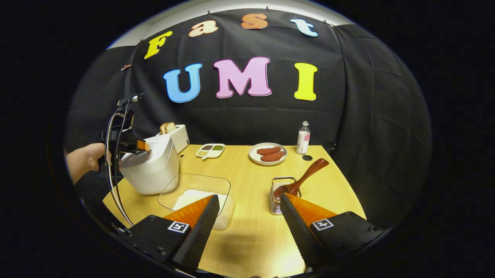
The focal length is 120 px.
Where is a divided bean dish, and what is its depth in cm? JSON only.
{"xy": [210, 150], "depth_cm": 69.1}
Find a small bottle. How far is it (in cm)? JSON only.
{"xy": [303, 138], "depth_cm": 57.2}
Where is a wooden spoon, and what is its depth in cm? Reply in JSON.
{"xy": [305, 175], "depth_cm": 28.1}
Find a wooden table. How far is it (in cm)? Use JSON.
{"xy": [247, 235], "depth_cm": 23.4}
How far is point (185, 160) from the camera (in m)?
0.618
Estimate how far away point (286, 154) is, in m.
0.601
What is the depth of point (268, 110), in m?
0.763
